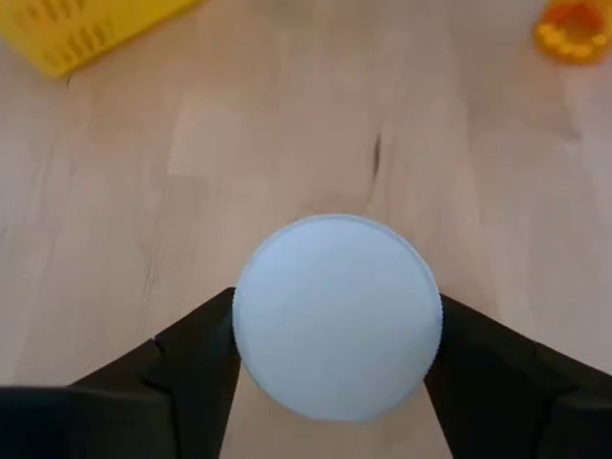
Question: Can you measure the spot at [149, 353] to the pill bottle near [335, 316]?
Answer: It's about 35 millimeters.

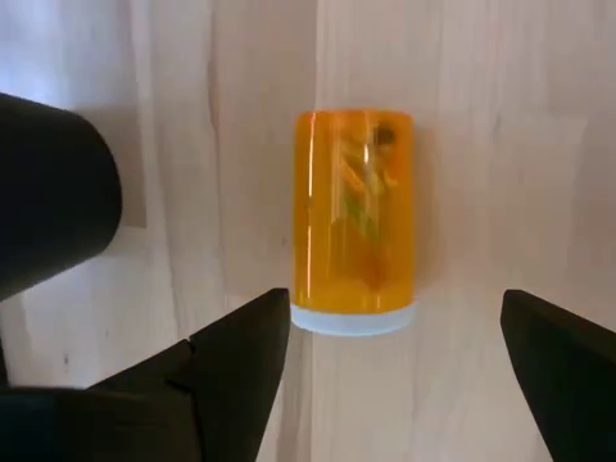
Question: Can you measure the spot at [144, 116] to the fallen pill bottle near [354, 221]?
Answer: It's about 124 millimeters.

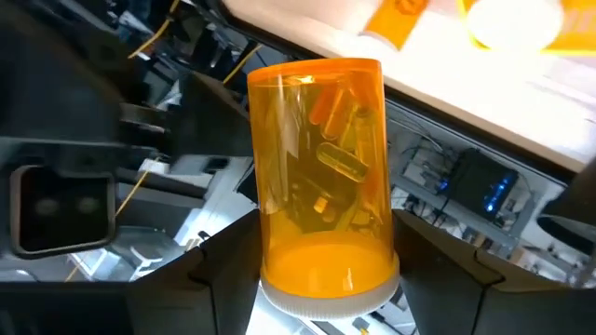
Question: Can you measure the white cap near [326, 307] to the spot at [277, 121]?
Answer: It's about 49 millimeters.

